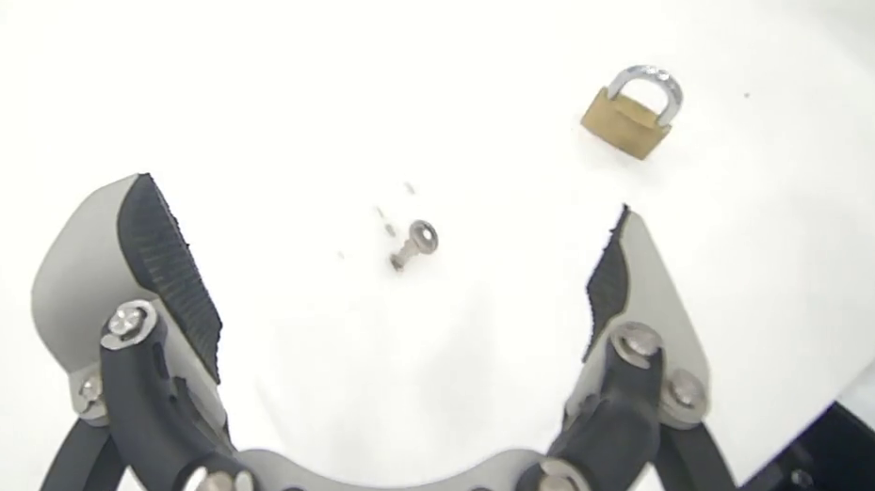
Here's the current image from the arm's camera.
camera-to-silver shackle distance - 9 inches
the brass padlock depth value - 10 inches
